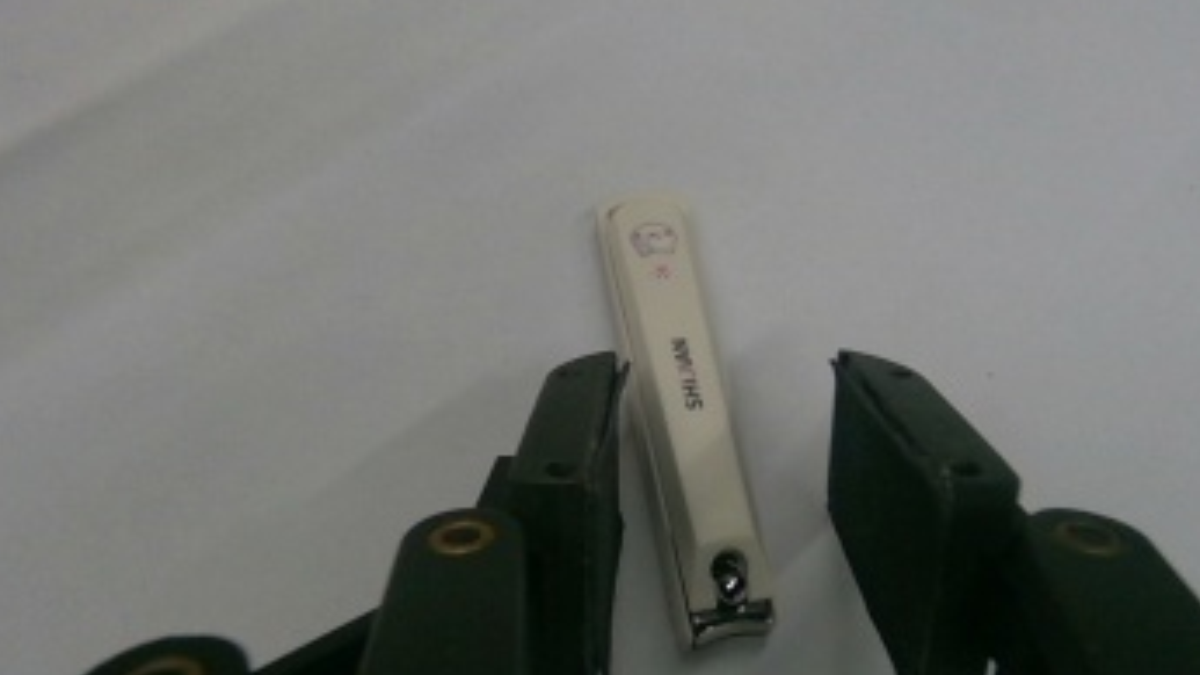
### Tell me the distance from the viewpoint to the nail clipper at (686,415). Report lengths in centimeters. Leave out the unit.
10.4

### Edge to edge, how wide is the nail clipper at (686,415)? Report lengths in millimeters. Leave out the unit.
13

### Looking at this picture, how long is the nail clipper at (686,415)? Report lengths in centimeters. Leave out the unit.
6.8

